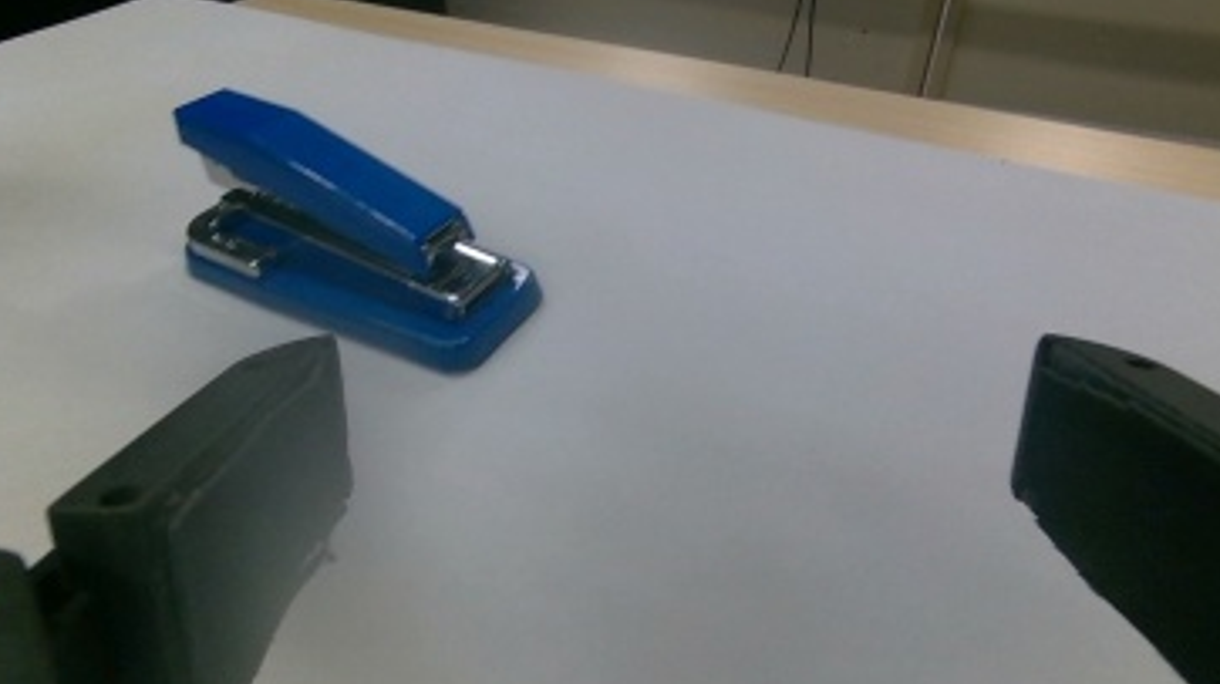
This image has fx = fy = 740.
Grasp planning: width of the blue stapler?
A gripper closing on the blue stapler needs an opening of about 5.6 centimeters.
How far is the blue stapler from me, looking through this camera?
From the viewpoint of this photo, the blue stapler is 24.1 centimeters away.
